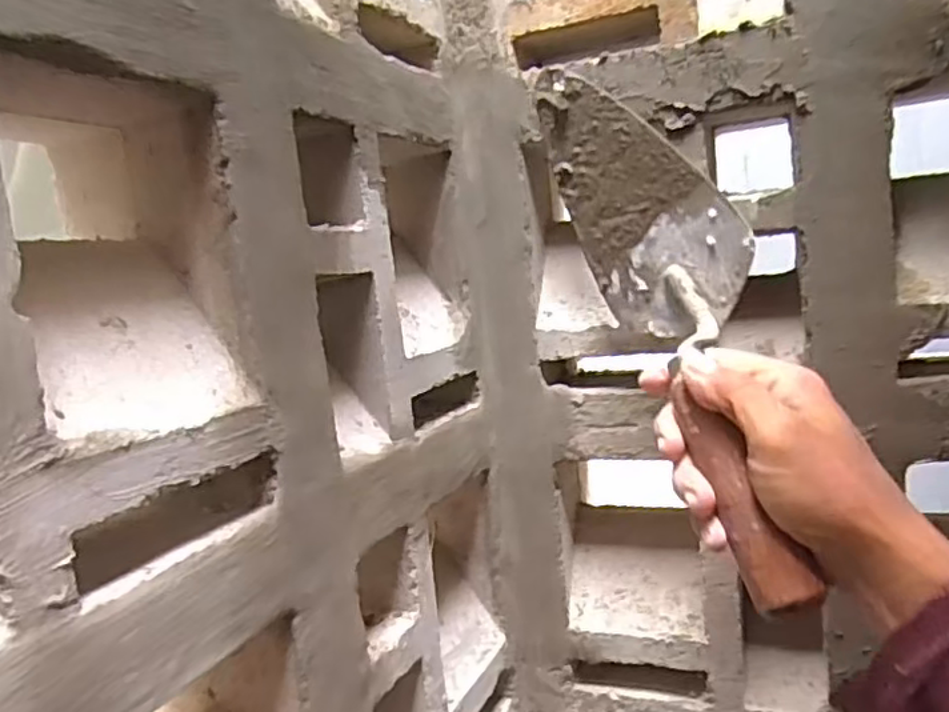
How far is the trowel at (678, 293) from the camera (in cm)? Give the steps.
Opposite edges: (561, 69), (823, 599)
True size ≈ 31.5 cm
Size in pixels = √((823 - 561)² + (599 - 69)²) = 591 px
Focal length ≈ 750 px
Depth = focal length × true size / size in pixels = 750 × 31.5 / 591 = 40.0 cm
